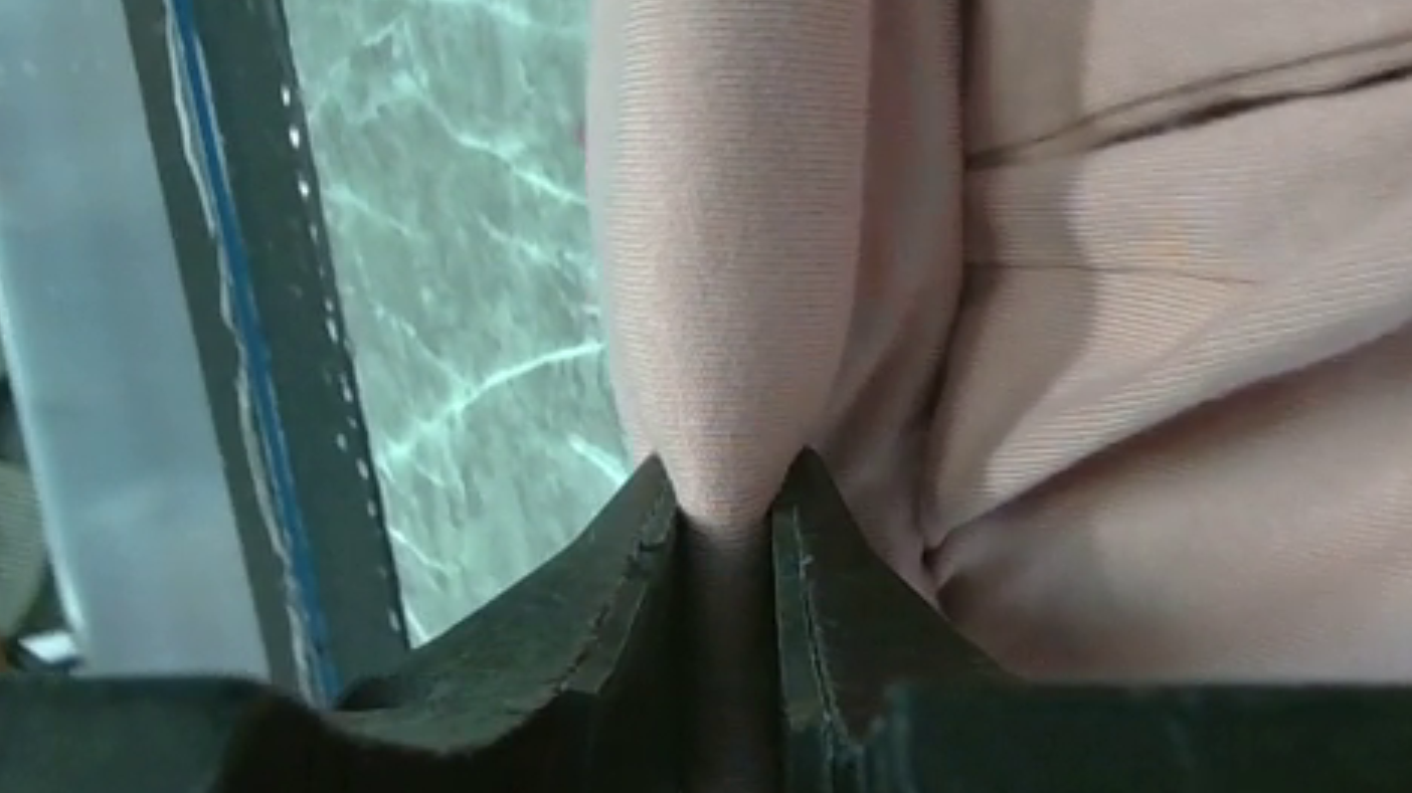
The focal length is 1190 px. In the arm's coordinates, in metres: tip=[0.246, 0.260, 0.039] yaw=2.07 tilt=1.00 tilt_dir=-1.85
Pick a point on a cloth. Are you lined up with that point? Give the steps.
Cloth: pixel (1154, 101)
Where the gripper would land if lowered straight down: (837, 443)
Offset right in the image ≈ 0.043 m
Offset up in the image ≈ 0.048 m
Image right, in the arm's axes = (cos(yaw), sin(yaw)) = (cos(2.07), sin(2.07)) = (-0.479, 0.878)
Image up, in the arm's axes = (-sin(yaw), cos(yaw)) = (-0.878, -0.479)
Move = offset right × image right + offset up × image up = 0.043 × (-0.479, 0.878) + 0.048 × (-0.878, -0.479) = (-0.063, 0.015) m
Goal = tip + move = (0.246, 0.260) + (-0.063, 0.015) = (0.183, 0.275) m
Length of the move = √((-0.063)² + 0.015²) = 0.065 m
Lined up (within 0.02 m)? 0.065 ≥ 0.02, so no
